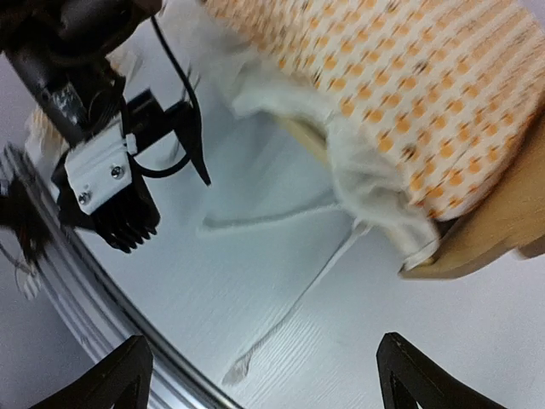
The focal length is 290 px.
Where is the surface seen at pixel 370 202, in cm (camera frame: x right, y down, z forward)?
(9.4, -0.3, 25.6)

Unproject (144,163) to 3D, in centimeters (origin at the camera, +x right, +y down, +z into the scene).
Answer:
(-19.2, -6.6, 43.0)

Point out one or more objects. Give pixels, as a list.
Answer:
- cushion (409, 77)

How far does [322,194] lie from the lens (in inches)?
14.51

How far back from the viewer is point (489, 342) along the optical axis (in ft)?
0.912

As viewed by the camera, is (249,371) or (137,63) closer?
(249,371)

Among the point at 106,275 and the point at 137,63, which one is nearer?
the point at 106,275

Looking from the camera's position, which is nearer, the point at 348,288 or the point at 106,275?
the point at 348,288

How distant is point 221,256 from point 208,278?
0.110 ft

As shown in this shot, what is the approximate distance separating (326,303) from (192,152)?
23.3 cm

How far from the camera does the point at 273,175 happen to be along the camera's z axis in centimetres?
38.6

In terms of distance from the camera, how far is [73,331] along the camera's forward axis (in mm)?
364

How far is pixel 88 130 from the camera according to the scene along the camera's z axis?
6.90 inches

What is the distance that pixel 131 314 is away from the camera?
0.371 metres

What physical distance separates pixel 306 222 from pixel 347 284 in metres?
0.091

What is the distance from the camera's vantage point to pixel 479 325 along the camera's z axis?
0.288 m

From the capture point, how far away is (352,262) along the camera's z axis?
1.118 ft

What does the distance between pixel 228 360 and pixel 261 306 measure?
85mm
